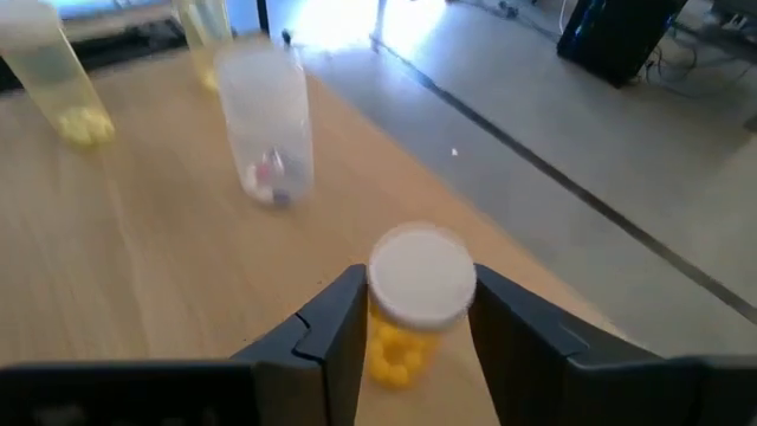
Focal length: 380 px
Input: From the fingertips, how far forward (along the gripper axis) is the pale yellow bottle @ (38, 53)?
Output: about 6.7cm
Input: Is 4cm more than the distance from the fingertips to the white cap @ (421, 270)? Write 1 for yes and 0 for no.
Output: 1
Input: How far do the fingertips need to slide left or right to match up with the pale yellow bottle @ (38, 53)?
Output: 14.9cm left
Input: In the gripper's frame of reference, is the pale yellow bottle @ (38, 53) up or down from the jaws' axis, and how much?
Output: 6.2cm up
